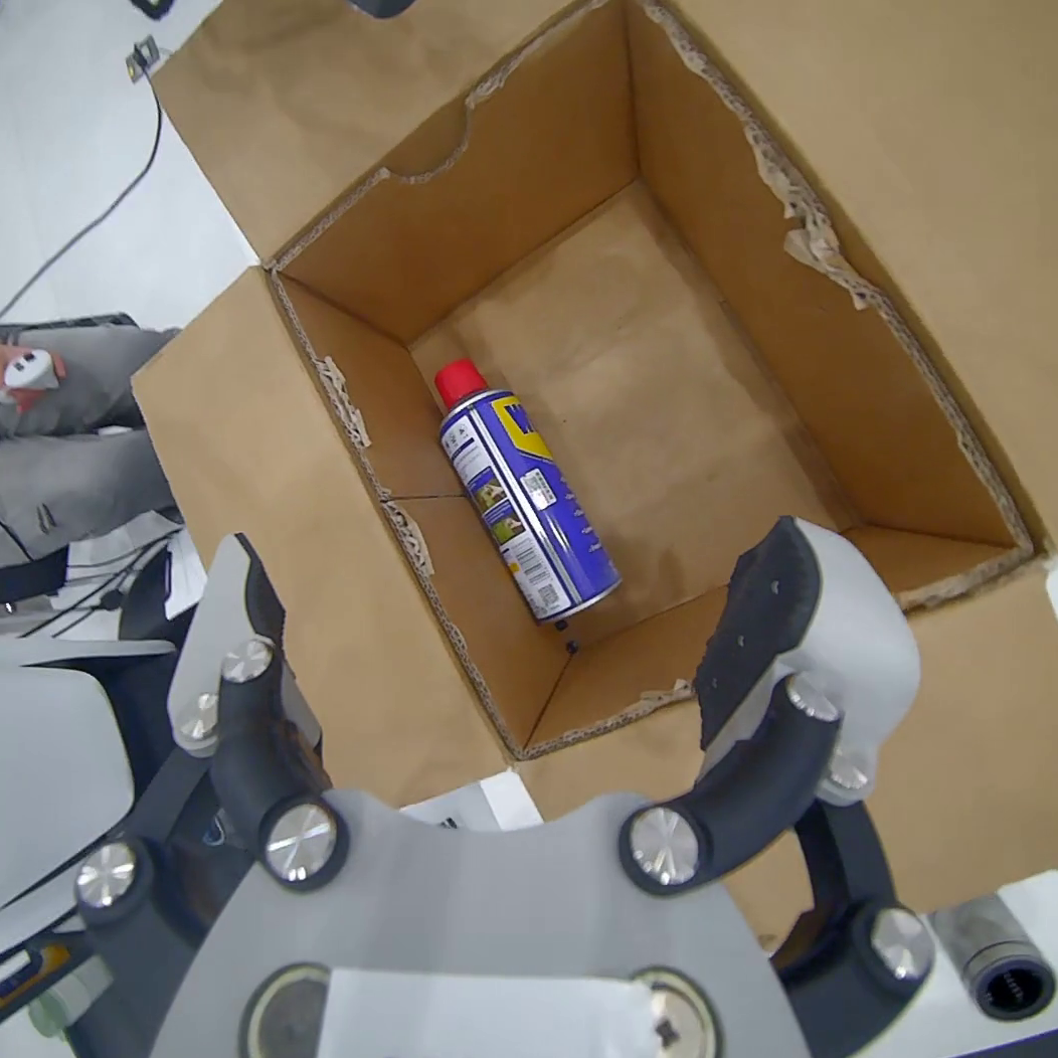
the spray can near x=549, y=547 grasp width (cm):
6.1
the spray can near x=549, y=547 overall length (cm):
19.3
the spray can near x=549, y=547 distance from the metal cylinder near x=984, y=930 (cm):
37.0
